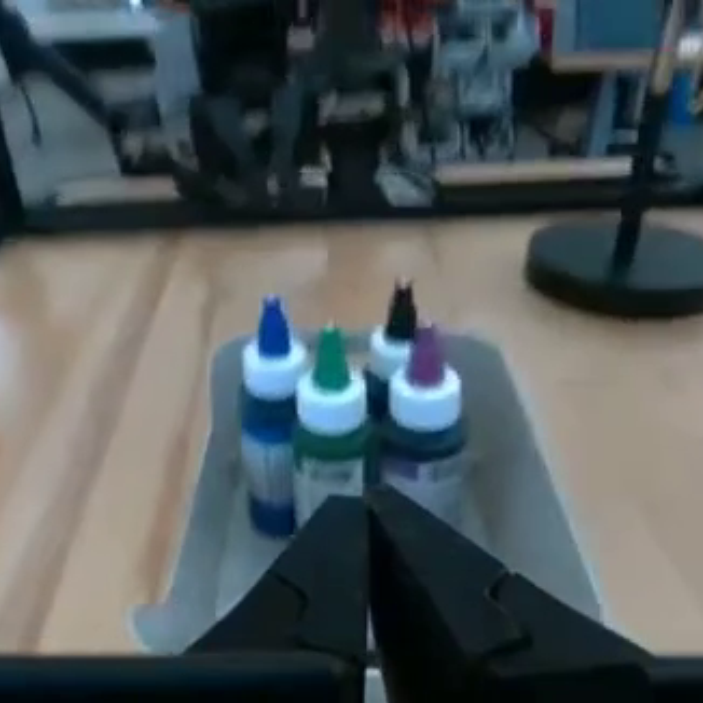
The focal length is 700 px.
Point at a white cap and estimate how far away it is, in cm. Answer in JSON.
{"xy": [425, 406], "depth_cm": 26.6}
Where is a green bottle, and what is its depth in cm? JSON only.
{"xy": [333, 412], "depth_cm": 26.7}
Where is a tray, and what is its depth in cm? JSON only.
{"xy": [516, 525], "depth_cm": 28.8}
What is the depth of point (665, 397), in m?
0.424
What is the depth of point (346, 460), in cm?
27.6
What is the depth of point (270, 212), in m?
0.710
